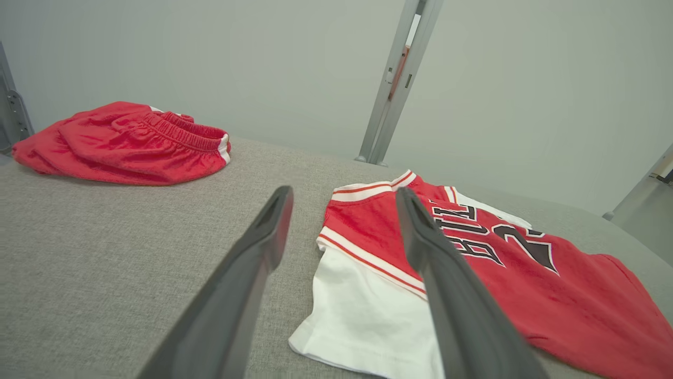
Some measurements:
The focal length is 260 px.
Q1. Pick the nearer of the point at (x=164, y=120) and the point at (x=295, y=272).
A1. Closer: the point at (x=295, y=272)

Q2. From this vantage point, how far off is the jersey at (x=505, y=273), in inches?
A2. It's about 10.1 inches away.

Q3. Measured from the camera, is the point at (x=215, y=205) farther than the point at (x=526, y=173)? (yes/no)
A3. no

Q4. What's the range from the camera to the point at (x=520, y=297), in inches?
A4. Somewhere near 9.5 inches.

